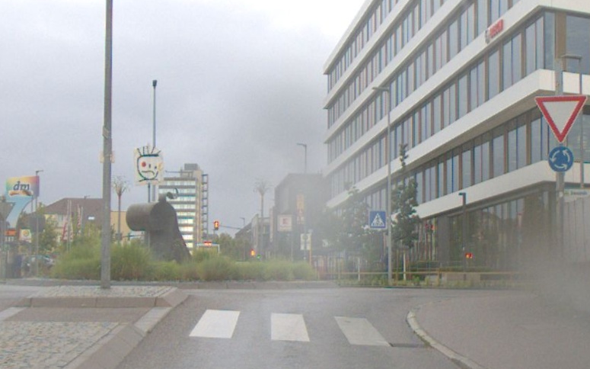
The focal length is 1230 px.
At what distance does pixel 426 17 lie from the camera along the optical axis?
12.1 m

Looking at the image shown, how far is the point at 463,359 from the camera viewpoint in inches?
533

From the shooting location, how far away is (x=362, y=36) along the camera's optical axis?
173 feet

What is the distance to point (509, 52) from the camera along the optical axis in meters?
12.1

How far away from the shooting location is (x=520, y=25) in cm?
1203

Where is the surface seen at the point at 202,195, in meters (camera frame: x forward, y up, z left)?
(9.67, -0.09, 0.73)

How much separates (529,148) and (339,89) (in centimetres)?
4081

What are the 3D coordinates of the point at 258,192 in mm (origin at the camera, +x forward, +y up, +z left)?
(36567, -232, 1078)

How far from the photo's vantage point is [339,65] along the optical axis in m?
52.6

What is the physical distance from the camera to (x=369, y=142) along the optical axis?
52858mm

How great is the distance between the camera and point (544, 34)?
1205cm

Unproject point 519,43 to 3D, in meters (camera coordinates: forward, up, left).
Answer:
(12.05, 1.31, -2.20)

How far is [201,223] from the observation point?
9.76 meters
